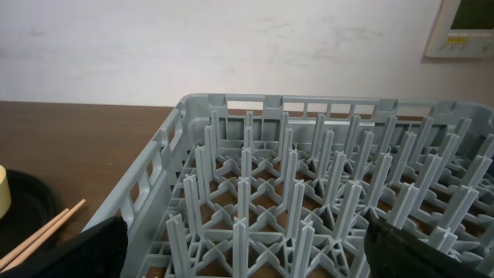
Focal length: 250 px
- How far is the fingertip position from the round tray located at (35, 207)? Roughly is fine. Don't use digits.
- Thirty-six centimetres
